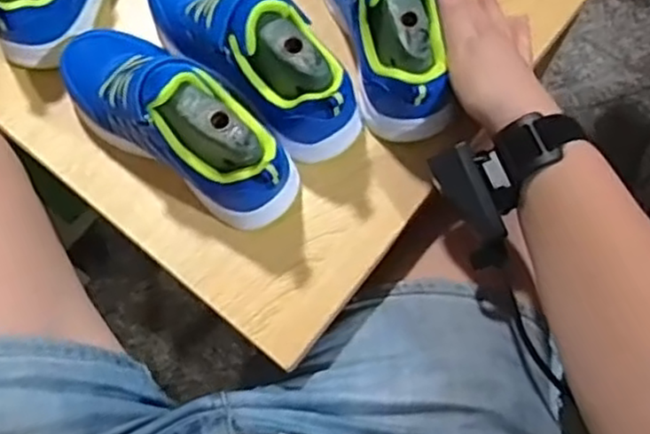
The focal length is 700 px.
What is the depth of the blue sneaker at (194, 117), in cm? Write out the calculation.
Edge pixels: (66, 46), (293, 201)
Physical size across the view ≈ 19.6 cm
Apparent size = sqrt((293 - 66)^2 + (201 - 46)^2) = 275 px
Depth = focal length * physical size / apparent size = 700 * 19.6 / 275 = 49.9 cm
